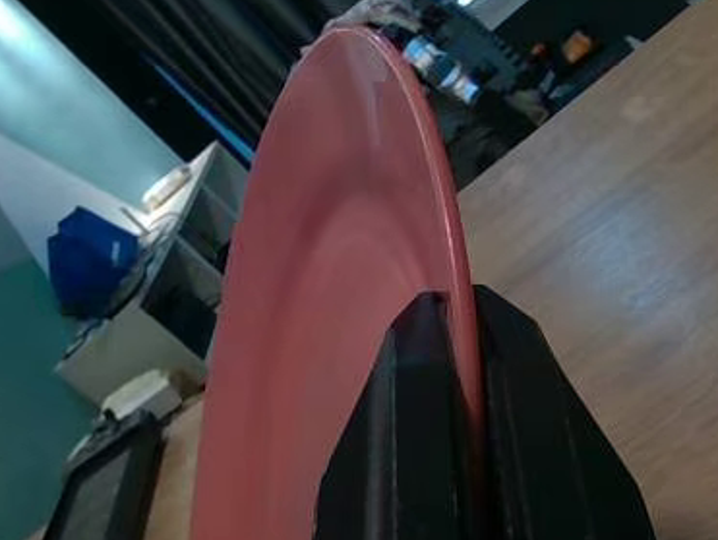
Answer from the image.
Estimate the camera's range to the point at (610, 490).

Looks like 2.8 inches.

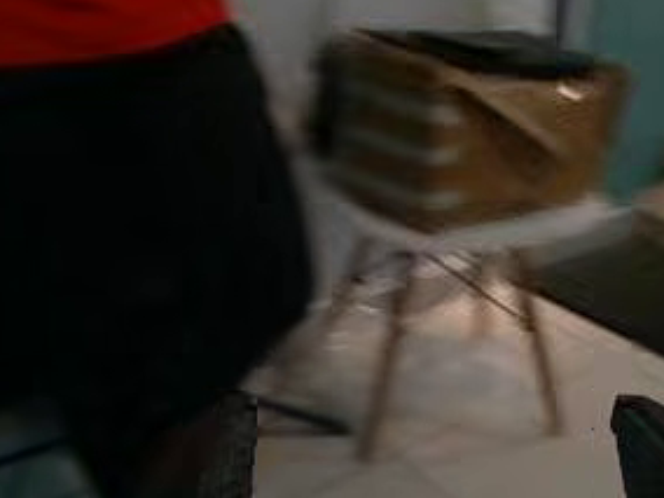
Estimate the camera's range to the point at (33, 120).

Looks like 35.7 inches.

